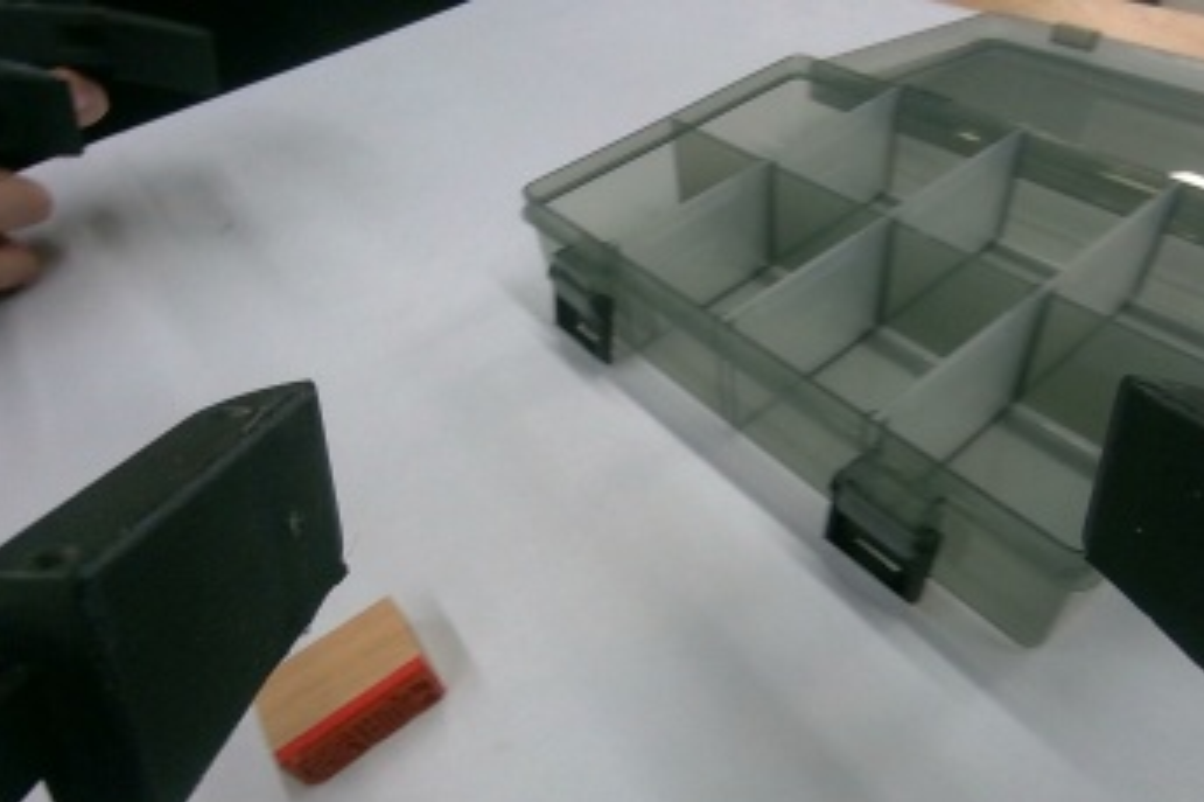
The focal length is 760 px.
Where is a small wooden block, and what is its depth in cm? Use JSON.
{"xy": [355, 684], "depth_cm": 16.7}
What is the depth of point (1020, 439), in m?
0.206
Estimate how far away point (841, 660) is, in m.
0.172
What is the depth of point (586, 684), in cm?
17.6
